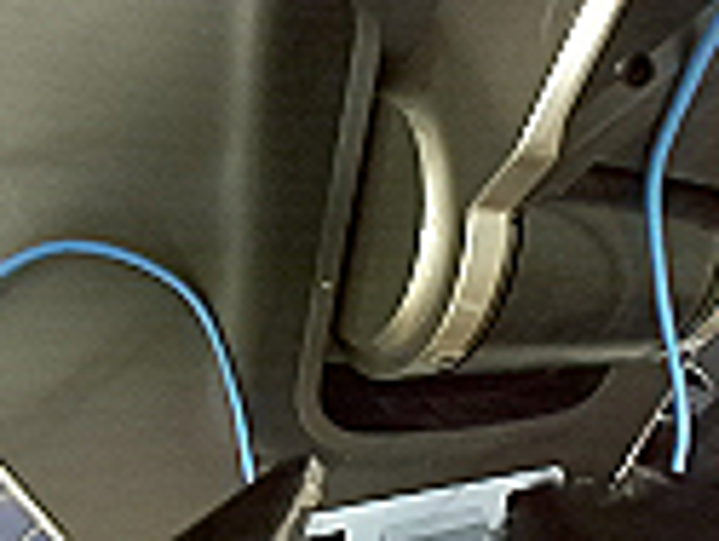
Between the spot at pixel <307, 215> and the spot at pixel <658, 158>, the one more in the foreground is the spot at pixel <658, 158>.
In this photo, of the spot at pixel <353, 474> and the spot at pixel <8, 141>, the more distant one is the spot at pixel <353, 474>.
Seen from the camera, the spot at pixel <537, 417> lies at a depth of 12 inches.
As the crow flies, the spot at pixel <307, 215> to the spot at pixel <8, 141> is 4 inches.
The spot at pixel <232, 89> is at a depth of 9 inches.
Going straight from the spot at pixel <353, 474> to the spot at pixel <537, 417> covers 4 inches.
